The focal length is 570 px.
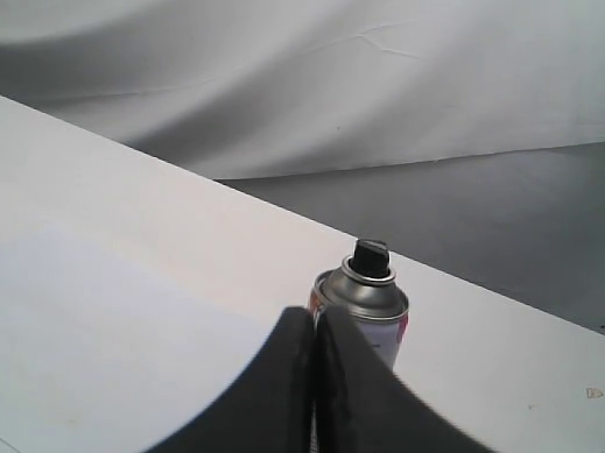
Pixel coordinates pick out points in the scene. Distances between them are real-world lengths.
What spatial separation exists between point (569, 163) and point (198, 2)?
0.691 m

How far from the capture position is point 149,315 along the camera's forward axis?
511 mm

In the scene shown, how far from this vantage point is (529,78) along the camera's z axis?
844 millimetres

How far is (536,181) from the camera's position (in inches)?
34.84

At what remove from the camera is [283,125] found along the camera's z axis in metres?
1.036

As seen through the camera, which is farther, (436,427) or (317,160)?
(317,160)

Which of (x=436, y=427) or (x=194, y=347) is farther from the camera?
(x=194, y=347)

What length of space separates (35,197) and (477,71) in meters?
0.643

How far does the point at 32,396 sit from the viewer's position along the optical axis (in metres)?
0.400

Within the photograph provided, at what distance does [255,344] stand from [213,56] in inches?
28.04

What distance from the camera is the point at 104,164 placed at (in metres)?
0.823

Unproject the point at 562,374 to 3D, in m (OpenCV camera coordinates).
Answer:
(0.249, 0.142, 0.556)

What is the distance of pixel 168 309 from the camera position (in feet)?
1.721

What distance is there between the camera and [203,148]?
3.682 feet

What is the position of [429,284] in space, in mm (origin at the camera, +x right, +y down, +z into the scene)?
(149, 68, 675)

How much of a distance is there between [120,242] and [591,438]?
48.2 centimetres

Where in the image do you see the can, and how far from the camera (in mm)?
[365, 302], 335 mm

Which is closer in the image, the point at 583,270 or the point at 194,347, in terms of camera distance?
the point at 194,347
